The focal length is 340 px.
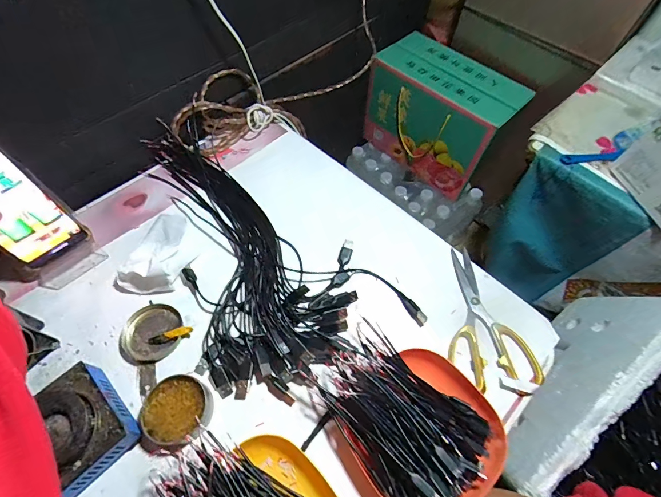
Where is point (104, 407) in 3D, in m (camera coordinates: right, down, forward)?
(-0.217, 0.152, 0.326)

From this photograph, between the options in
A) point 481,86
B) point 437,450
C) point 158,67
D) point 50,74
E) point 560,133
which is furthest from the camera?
point 481,86

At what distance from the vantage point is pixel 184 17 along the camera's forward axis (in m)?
0.460

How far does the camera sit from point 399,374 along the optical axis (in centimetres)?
34.9

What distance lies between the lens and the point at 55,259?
0.432 meters

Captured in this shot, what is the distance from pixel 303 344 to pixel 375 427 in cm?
11.2

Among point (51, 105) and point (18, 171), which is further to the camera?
point (51, 105)

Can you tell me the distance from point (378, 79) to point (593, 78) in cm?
41.4

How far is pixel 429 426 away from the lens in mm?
323

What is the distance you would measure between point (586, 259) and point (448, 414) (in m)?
0.455

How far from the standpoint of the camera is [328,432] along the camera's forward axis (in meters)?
0.356

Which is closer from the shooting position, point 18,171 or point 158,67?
point 18,171

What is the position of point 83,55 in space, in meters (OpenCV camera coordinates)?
(-0.322, -0.252, 0.443)

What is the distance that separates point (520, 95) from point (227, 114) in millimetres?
604

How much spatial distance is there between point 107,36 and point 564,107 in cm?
70.7

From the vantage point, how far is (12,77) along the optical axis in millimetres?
409

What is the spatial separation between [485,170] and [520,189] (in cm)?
40.7

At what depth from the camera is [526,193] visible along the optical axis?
0.608 metres

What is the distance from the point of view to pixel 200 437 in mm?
319

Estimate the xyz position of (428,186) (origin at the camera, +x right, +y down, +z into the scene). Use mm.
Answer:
(253, -160, 876)

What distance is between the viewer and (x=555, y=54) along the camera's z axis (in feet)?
2.068

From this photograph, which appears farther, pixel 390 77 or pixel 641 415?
pixel 390 77

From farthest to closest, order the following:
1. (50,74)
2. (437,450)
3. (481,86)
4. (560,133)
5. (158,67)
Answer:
1. (481,86)
2. (560,133)
3. (158,67)
4. (50,74)
5. (437,450)
